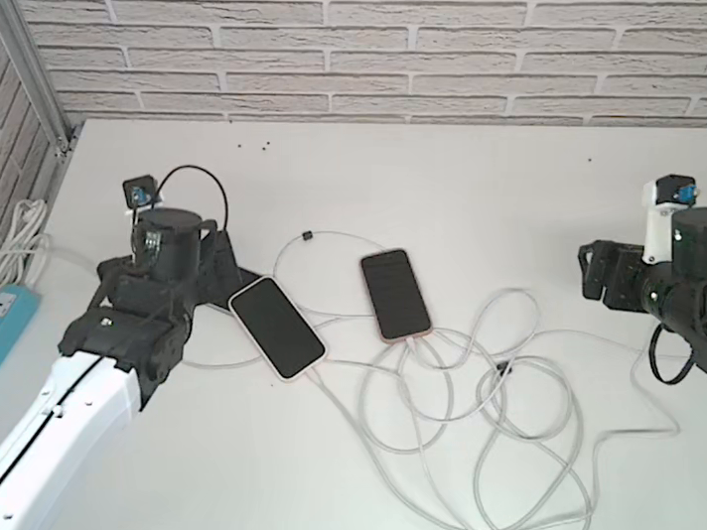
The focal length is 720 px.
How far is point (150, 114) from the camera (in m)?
1.241
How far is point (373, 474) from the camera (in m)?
0.869
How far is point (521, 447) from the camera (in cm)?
89.1
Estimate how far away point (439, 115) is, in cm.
123.3
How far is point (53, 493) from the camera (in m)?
0.472
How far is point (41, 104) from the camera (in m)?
1.190
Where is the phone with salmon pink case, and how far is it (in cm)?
(399, 310), 99.1 cm
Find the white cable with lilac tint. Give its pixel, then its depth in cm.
(305, 234), 109.0 cm
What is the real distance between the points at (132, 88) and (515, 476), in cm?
83.9
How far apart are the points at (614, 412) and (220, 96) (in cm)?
77.3
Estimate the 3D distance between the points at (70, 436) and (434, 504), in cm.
48.1
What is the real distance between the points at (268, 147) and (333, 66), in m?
0.178
